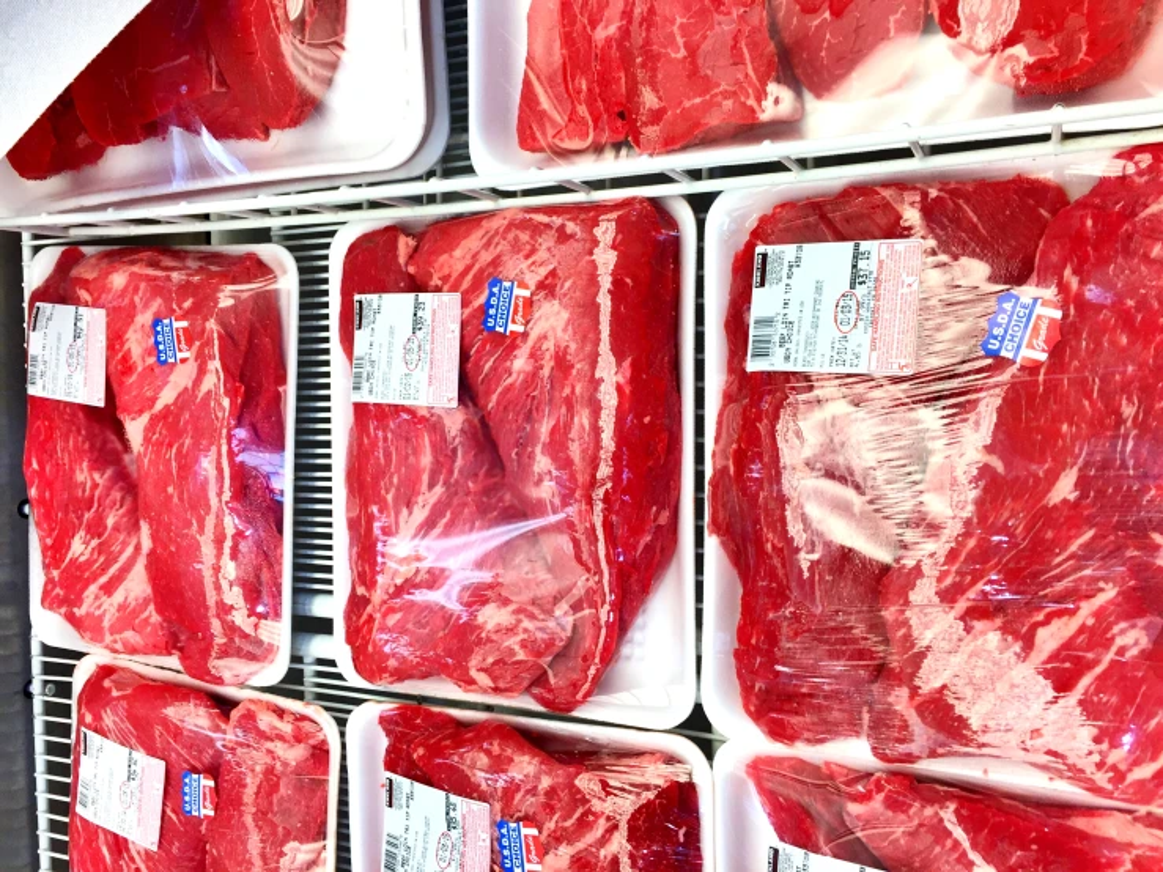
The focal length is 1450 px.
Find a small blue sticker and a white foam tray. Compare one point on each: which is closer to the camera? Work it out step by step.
Small blue sticker: pixel (1009, 326), depth ≈ 69.9 cm
White foam tray: pixel (715, 557), depth ≈ 79.1 cm
Depths: 69.9 < 79.1
Closer: small blue sticker
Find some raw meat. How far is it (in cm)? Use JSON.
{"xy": [855, 447], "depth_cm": 73.4}
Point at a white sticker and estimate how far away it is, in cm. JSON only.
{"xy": [836, 307], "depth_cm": 72.8}
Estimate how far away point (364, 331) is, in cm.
86.1
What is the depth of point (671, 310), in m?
0.806
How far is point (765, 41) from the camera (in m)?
0.736
